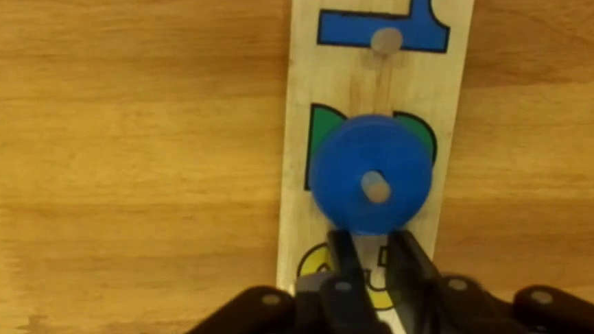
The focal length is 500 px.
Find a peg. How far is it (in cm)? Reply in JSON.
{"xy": [376, 187], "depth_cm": 16.0}
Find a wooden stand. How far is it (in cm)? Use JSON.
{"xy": [430, 88], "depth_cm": 16.8}
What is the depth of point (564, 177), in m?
0.181
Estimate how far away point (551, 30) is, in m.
0.165
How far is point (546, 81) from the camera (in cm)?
17.0
